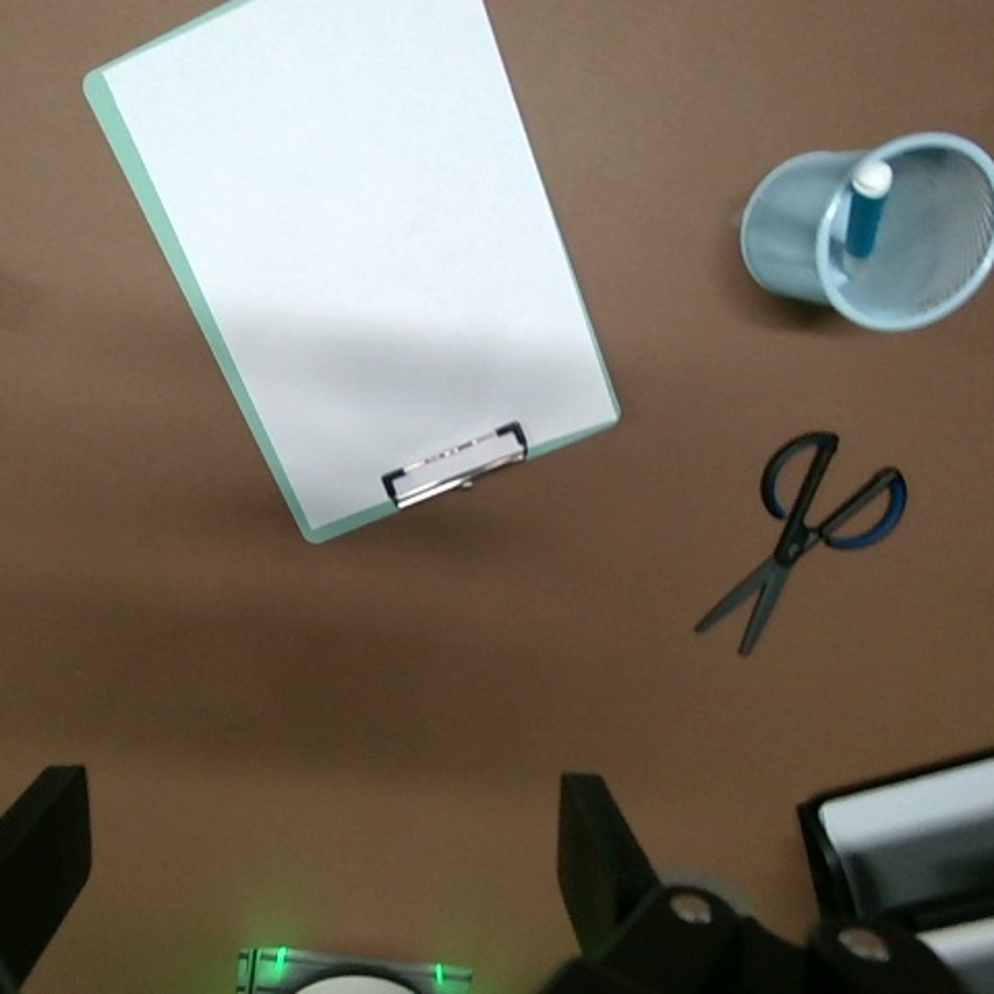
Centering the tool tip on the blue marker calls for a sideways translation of twenty-three centimetres to the right.
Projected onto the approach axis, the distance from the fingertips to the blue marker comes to twenty-one centimetres.
